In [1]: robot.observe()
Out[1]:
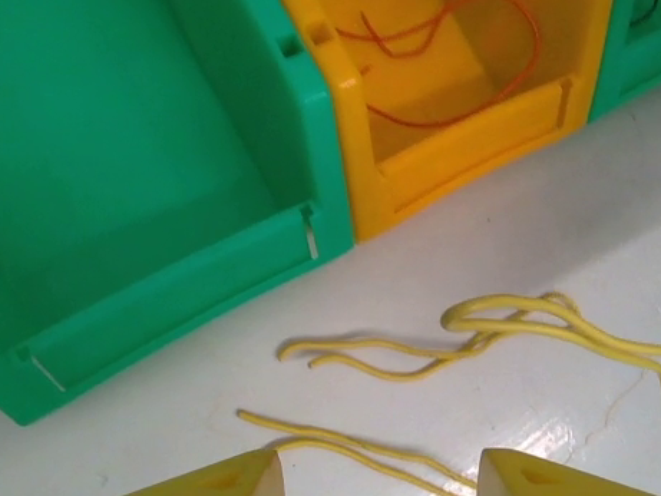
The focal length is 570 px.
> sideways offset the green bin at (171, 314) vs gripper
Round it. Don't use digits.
six centimetres to the left
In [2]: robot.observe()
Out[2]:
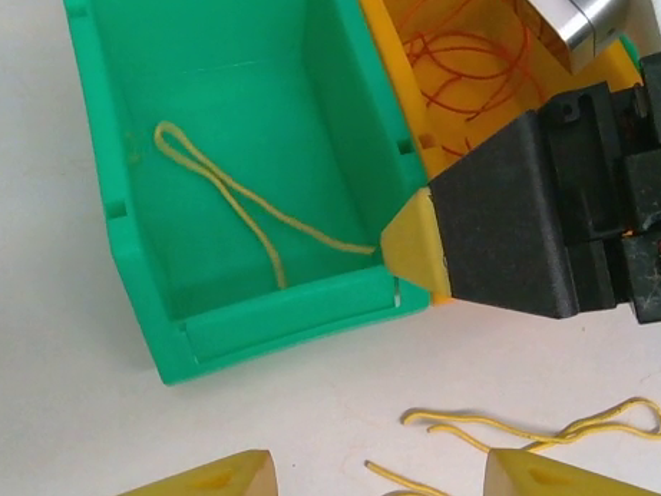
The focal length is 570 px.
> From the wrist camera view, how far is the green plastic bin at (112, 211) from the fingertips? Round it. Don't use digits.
fifteen centimetres
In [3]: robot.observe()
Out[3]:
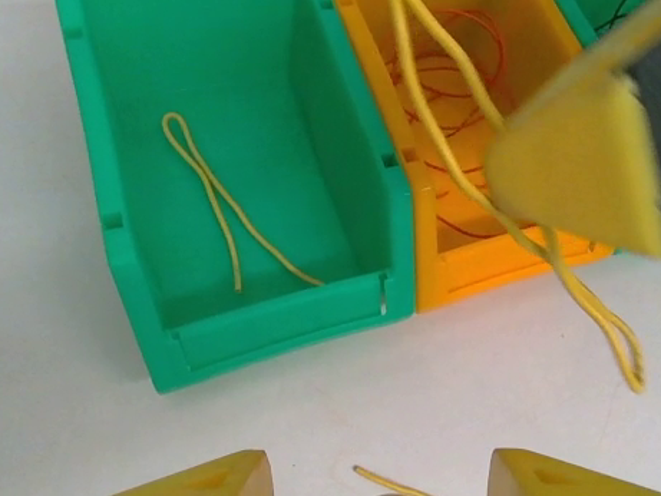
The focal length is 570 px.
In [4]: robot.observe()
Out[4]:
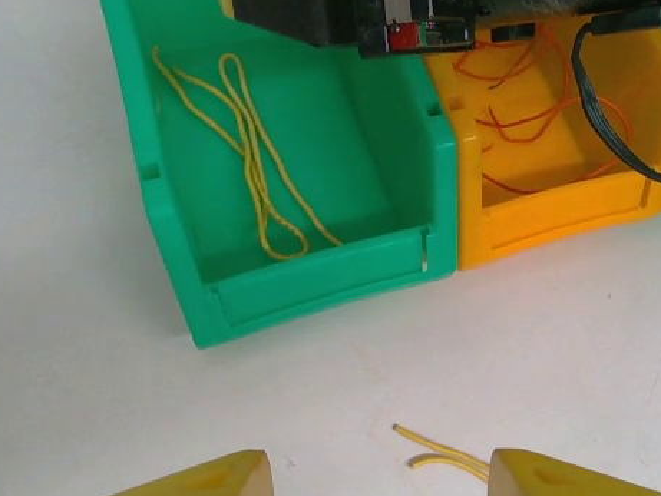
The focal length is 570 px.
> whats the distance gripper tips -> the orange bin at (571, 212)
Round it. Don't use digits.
twenty-one centimetres
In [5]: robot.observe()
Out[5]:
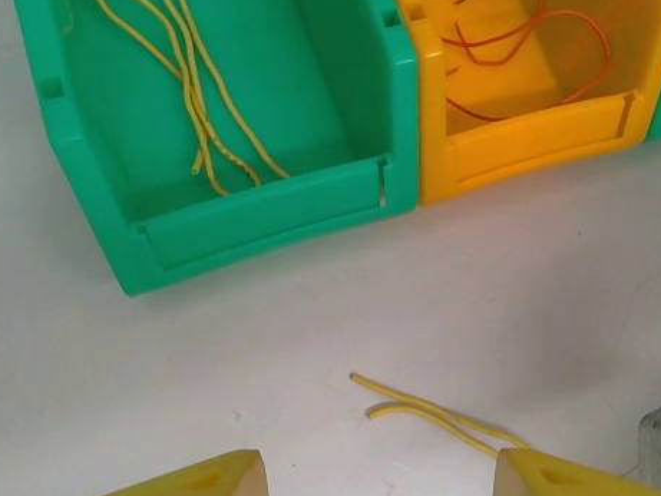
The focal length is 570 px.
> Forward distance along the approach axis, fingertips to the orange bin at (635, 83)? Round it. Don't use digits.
nineteen centimetres
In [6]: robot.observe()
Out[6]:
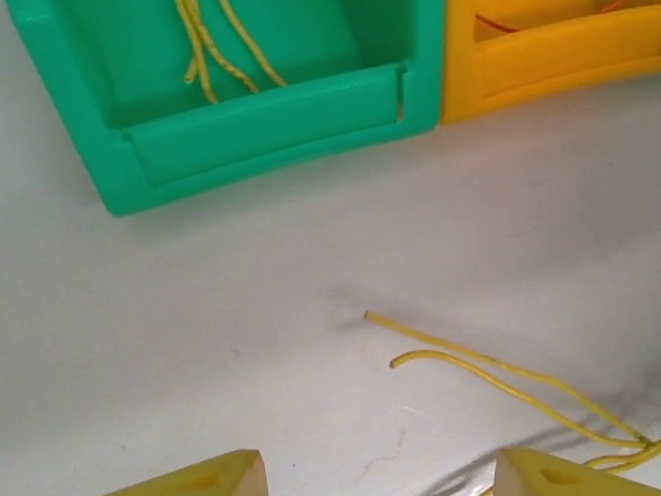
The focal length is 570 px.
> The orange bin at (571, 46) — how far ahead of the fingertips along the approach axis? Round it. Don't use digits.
sixteen centimetres
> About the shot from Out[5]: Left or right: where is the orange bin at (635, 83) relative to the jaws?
right
